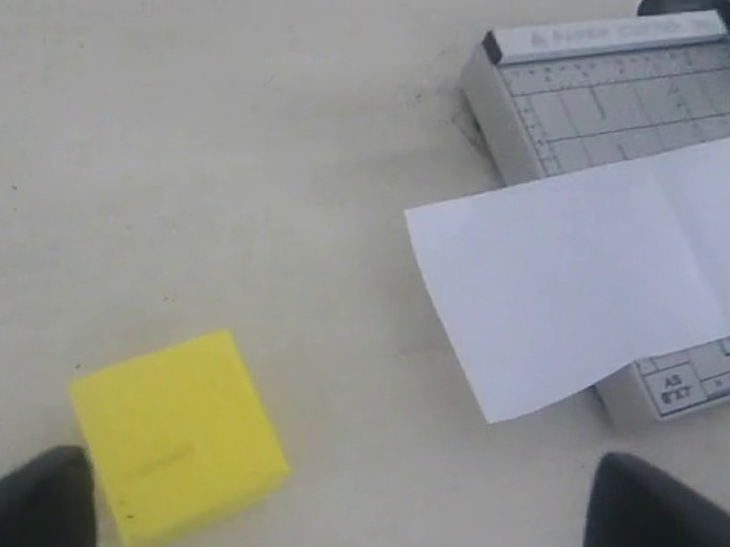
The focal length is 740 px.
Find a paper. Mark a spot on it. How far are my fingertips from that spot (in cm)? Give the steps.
Where the fingertips would meet: pixel (349, 510), depth ≈ 12.1 cm
Paper: pixel (565, 278), depth ≈ 36.3 cm
Forward = object depth - fingertip depth = 36.3 - 12.1 = 24.2 cm
Right of the fingertips ≈ 10.5 cm
Down from the fingertips ≈ -5.7 cm
Distance = sqrt(forward^2 + right^2 + down^2) = sqrt(24.2^2 + 10.5^2 + (-5.7)^2) = 27.0 cm
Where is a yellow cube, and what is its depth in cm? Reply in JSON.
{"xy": [185, 450], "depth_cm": 26.2}
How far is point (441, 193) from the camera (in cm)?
41.0
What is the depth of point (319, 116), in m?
0.408
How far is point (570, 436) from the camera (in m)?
0.373
